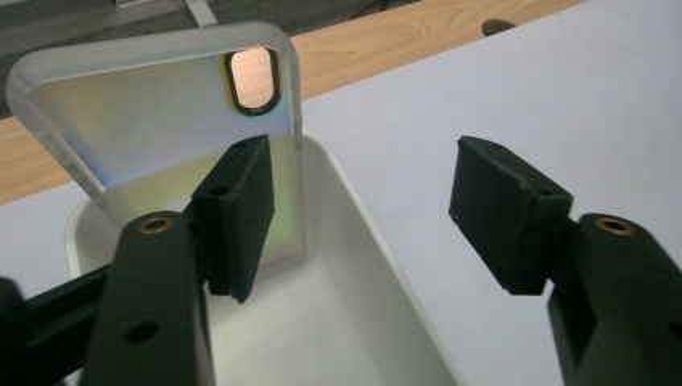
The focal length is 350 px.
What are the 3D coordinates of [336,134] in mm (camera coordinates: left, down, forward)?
(3, -45, 268)

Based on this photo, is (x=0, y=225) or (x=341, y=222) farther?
(x=0, y=225)

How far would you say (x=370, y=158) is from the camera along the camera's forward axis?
0.259 meters

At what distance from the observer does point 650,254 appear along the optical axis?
6.7cm

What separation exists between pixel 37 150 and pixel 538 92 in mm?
407

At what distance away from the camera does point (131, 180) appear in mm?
126

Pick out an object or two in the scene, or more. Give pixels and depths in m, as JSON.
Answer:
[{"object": "white rectangular bin", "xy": [354, 320], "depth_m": 0.194}, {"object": "translucent phone case", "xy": [152, 121], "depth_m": 0.111}]

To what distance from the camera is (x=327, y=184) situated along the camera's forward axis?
0.511 feet

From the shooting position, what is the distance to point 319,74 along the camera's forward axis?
0.322m

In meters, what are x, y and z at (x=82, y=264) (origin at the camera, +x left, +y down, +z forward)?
(0.086, 0.024, 0.115)

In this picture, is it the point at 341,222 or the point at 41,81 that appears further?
the point at 341,222

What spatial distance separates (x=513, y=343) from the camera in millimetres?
203

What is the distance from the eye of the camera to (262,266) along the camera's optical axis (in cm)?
20.7

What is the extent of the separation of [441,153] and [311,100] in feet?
0.366

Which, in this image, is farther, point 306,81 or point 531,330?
point 306,81

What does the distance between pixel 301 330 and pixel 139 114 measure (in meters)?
0.138

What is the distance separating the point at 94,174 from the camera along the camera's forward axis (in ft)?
0.381

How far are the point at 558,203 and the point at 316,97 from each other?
0.233 metres
